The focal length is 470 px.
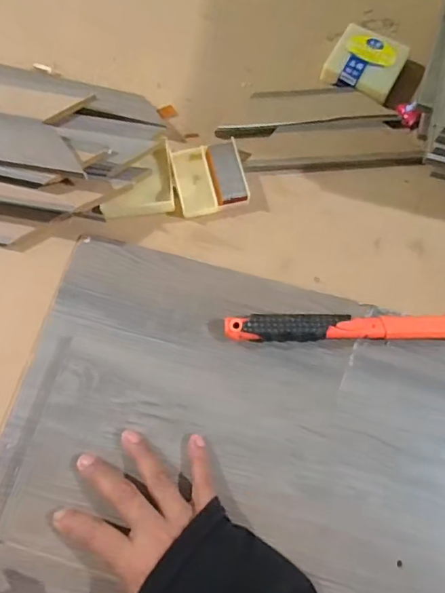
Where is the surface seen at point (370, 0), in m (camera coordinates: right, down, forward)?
(0.172, -0.345, 0.549)

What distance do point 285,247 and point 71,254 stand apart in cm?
20.3

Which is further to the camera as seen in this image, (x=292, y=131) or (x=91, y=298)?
(x=292, y=131)

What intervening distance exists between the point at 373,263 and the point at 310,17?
1.012 feet

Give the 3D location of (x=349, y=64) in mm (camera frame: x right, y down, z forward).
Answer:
(132, -242, 491)

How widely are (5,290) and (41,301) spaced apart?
37 mm

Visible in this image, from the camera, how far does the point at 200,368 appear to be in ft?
1.321

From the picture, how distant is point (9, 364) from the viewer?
1.364ft

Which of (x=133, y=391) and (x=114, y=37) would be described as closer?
(x=133, y=391)

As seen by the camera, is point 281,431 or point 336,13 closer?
point 281,431

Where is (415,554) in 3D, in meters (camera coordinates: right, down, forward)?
(0.142, 0.190, 0.347)

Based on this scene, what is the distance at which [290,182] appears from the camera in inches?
18.33

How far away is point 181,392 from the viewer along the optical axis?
0.392 metres

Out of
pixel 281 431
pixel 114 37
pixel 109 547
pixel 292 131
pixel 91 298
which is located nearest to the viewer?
pixel 109 547

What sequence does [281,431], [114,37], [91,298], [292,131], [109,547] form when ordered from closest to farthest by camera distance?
[109,547] → [281,431] → [91,298] → [292,131] → [114,37]

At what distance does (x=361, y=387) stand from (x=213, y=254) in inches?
7.08

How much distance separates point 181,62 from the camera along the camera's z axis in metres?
0.523

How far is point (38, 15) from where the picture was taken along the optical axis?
1.748ft

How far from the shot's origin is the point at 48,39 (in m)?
0.522

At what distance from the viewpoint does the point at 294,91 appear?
1.632ft

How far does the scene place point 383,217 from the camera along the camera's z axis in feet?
1.489

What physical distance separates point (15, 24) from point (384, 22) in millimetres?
413

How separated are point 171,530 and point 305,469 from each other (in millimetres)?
113
